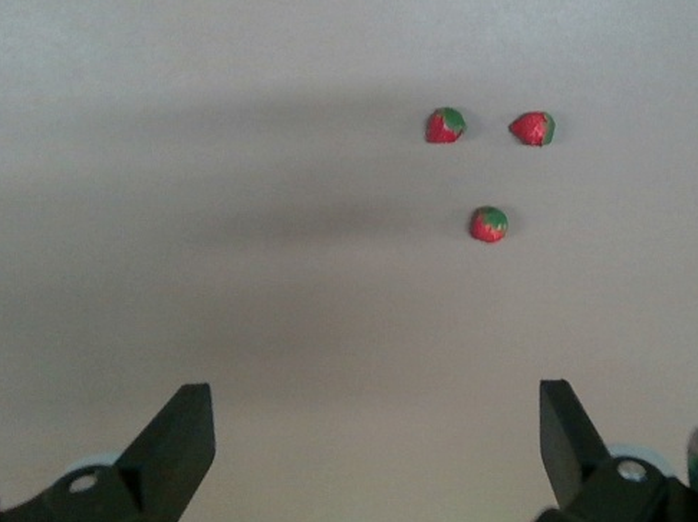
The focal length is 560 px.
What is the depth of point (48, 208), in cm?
54.1
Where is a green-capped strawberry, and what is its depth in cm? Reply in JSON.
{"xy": [444, 125], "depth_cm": 48.6}
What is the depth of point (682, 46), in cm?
48.2
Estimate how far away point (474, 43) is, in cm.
48.9
